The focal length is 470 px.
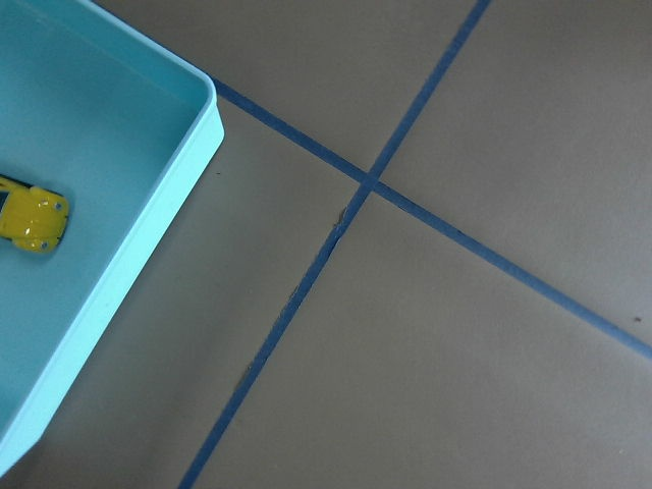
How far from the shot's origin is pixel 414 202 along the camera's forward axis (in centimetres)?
39.6

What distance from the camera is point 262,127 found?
1.281 feet

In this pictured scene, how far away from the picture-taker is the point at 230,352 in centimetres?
38.9

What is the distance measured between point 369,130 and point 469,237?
123 millimetres

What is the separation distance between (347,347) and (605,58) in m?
0.332

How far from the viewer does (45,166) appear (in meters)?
0.382

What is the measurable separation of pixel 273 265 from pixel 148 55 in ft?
0.589

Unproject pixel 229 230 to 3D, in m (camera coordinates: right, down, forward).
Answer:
(-0.081, -0.010, 0.389)

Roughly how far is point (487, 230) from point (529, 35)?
17.1cm

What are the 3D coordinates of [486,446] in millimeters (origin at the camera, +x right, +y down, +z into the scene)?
(135, 172, 398)

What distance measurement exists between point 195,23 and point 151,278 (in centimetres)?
21.3

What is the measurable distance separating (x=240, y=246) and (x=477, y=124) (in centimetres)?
22.3

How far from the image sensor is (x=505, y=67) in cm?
39.9

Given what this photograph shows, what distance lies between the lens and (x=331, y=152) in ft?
1.288

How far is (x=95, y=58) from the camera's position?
0.384 metres

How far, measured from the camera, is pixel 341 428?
1.287ft

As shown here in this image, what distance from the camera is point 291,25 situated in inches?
15.41

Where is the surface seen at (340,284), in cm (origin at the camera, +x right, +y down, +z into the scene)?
(1.1, 3.5, 39.3)
